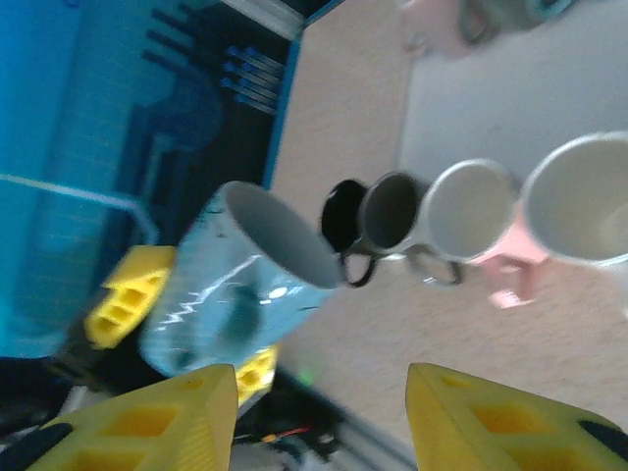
<question>camera to point column 594, row 141 distance pls
A rough figure will do.</question>
<answer>24 cm</answer>
<question>which is deeper point column 455, row 52 or point column 147, row 26</question>
<answer>point column 147, row 26</answer>
<question>need distance point column 372, row 32 to point column 147, row 26
A rough figure will do.</question>
<answer>43 cm</answer>
<question>Estimate the depth separation of point column 372, row 32 relative to point column 139, row 397. A rough figure will do.</question>
<answer>57 cm</answer>
<question>Estimate the camera's range to point column 206, row 121. A rough figure will do.</question>
<answer>80 cm</answer>
<question>Distance of point column 42, row 114 from the lens? A rough figure will do.</question>
<answer>64 cm</answer>
<question>Report the point-to-point distance between point column 139, row 397 and point column 455, row 52. A rough figure will do.</question>
<answer>52 cm</answer>
